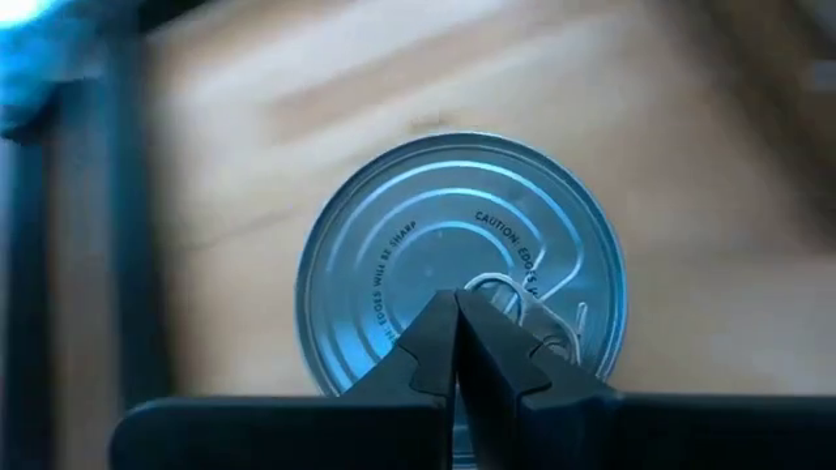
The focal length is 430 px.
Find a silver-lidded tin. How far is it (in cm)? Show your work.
Pixel: (463, 208)
Edges: (300, 269), (618, 250)
Span in the image = √((618 - 300)² + (269 - 250)²) = 319 px
Actual span ≈ 9.1 cm
Depth = focal length × actual span / span in the image = 430 × 9.1 / 319 = 12.3 cm
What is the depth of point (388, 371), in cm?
6.4
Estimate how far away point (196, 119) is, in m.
0.171
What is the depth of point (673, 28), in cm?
12.3
